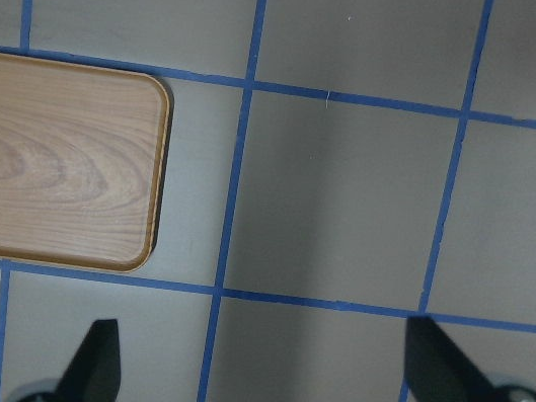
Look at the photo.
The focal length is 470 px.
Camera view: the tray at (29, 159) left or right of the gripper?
left
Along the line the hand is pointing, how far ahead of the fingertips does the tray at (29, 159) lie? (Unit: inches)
13.9 in
